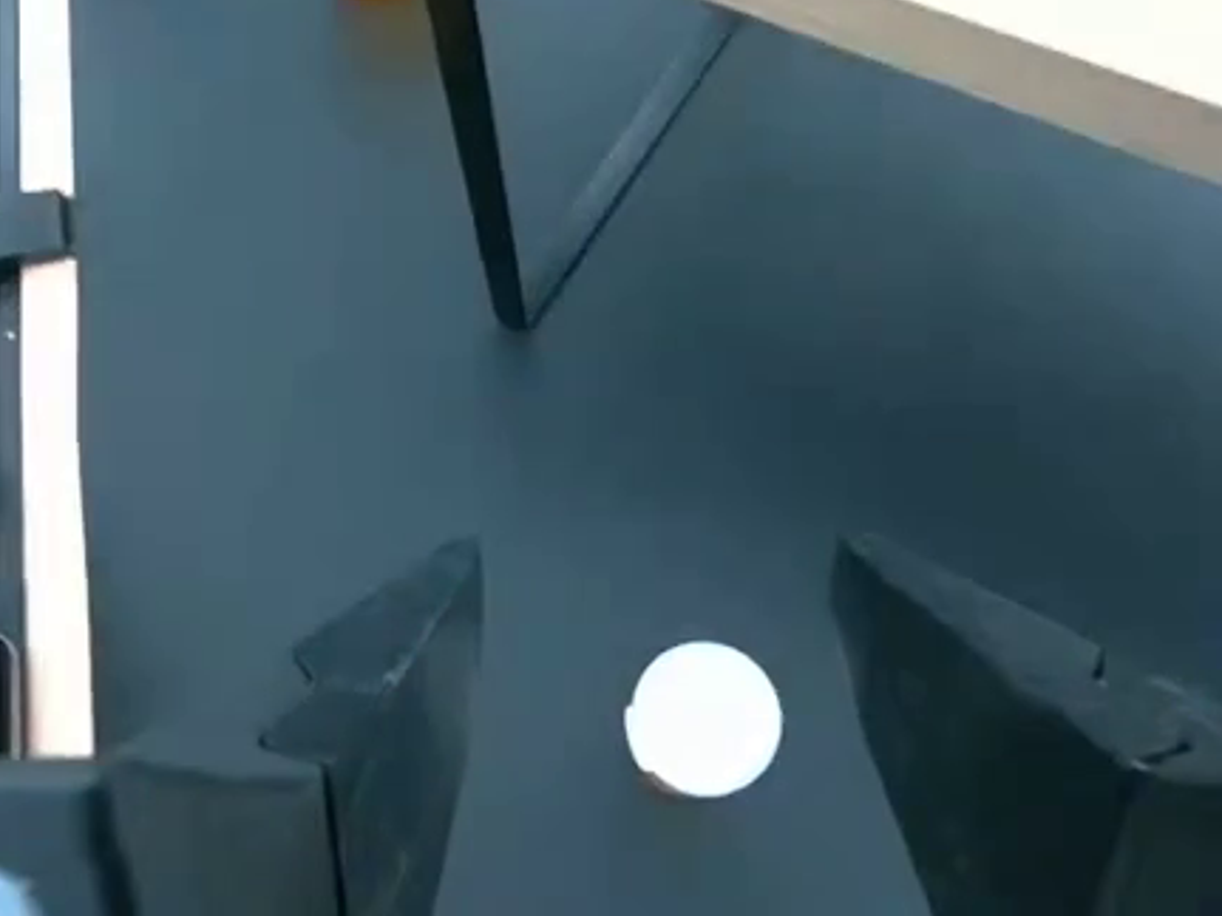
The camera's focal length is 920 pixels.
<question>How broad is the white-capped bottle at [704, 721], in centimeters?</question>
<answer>Roughly 2.8 cm.</answer>
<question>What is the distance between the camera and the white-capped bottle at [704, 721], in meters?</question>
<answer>Its depth is about 0.163 m.</answer>
